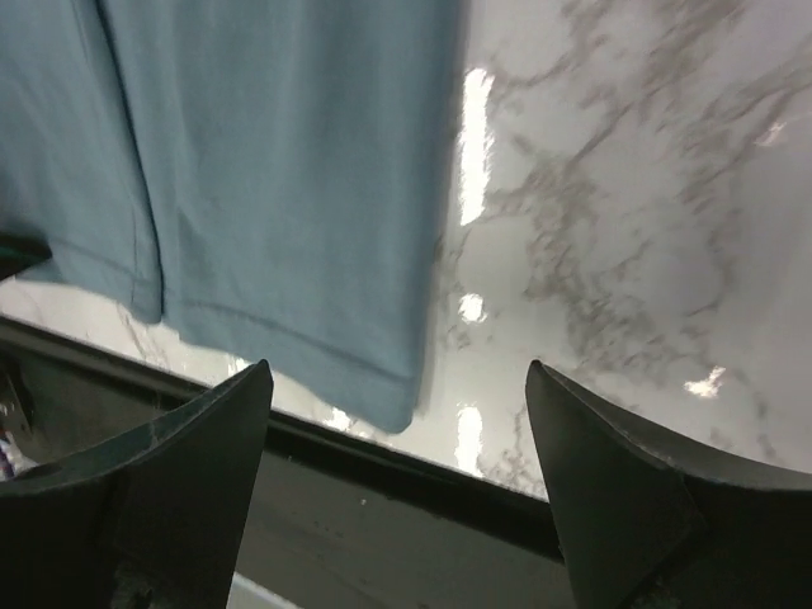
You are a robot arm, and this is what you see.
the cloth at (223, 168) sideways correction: Left: 7.0 centimetres
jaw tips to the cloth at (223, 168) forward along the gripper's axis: 9.1 centimetres
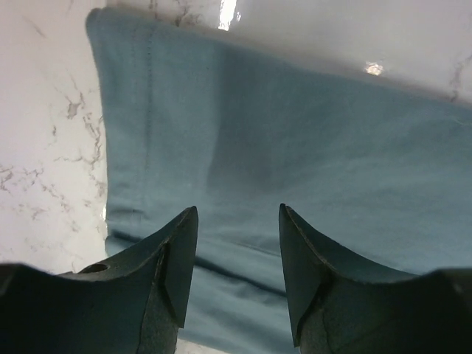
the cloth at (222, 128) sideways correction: Left: 0.7 centimetres
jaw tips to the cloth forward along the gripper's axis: 3.4 centimetres
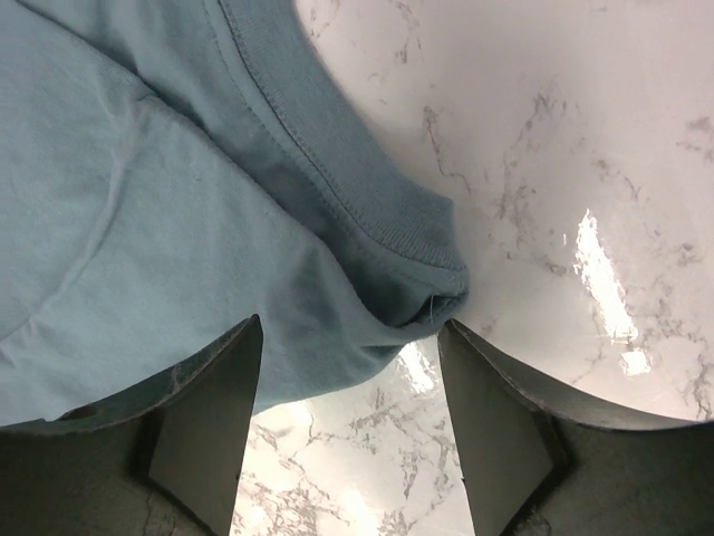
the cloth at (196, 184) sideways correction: Left: 5.5 centimetres
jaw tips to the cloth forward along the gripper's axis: 4.4 centimetres
